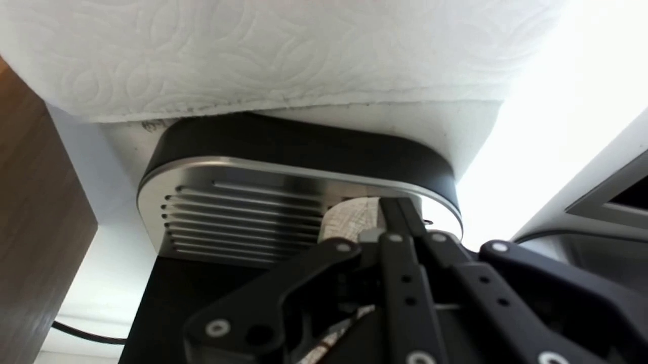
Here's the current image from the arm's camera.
point (34, 64)-point (610, 198) closer to camera: point (34, 64)
the embossed paper towel at (253, 55)-point (626, 182) closer to camera: embossed paper towel at (253, 55)
point (87, 208)-point (315, 123) closer to camera: point (315, 123)
sensor-to-point (349, 101) distance (cm): 19.3
viewer distance to point (193, 183) (cm): 19.6
